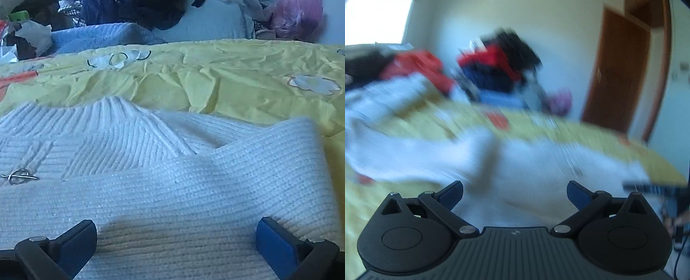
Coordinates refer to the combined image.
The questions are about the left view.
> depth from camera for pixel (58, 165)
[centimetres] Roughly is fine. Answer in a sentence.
The camera sees pixel (58, 165) at a depth of 23 cm.
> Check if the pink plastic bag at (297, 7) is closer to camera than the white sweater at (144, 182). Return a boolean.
False
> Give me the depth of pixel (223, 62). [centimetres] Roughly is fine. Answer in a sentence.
The range from the camera to pixel (223, 62) is 38 cm.
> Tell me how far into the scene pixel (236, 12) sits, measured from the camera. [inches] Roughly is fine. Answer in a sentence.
The distance from the camera to pixel (236, 12) is 58 in.
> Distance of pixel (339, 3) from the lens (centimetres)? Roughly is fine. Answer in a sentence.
The camera is separated from pixel (339, 3) by 163 cm.
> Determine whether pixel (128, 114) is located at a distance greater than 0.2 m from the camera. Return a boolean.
True
